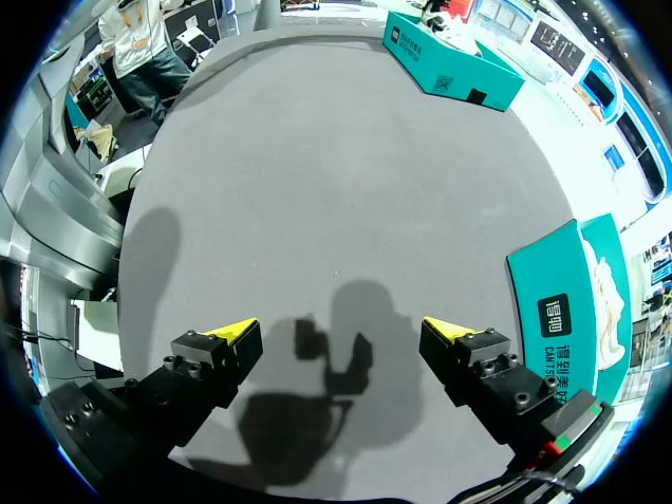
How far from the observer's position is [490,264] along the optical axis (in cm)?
26.9

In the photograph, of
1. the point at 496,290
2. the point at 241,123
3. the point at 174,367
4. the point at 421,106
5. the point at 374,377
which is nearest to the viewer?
the point at 174,367

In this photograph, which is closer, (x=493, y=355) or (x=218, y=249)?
(x=493, y=355)

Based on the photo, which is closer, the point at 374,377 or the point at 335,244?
the point at 374,377

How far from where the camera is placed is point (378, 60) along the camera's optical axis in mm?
441

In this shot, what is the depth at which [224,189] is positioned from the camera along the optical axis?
28.6 centimetres

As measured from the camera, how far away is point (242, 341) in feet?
0.28

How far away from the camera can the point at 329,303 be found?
0.809ft

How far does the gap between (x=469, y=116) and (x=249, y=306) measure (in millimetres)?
570

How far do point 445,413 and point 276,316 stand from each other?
0.25 m

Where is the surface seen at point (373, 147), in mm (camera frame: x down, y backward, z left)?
(-164, -322, -59)

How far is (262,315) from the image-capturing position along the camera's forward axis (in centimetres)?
23.8

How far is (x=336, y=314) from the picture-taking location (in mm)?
243

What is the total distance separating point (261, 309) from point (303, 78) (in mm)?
472

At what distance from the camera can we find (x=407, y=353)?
231mm

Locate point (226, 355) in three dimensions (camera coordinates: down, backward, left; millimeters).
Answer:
(40, -71, 41)

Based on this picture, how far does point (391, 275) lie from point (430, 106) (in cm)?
38.5

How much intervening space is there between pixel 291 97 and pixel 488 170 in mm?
407

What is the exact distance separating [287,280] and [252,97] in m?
0.38

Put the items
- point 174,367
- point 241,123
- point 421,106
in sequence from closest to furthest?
1. point 174,367
2. point 241,123
3. point 421,106

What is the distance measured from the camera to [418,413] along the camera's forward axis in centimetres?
20.5

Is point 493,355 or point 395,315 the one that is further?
point 395,315

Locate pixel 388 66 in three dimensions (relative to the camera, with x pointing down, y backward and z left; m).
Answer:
(-0.492, -0.431, -0.137)
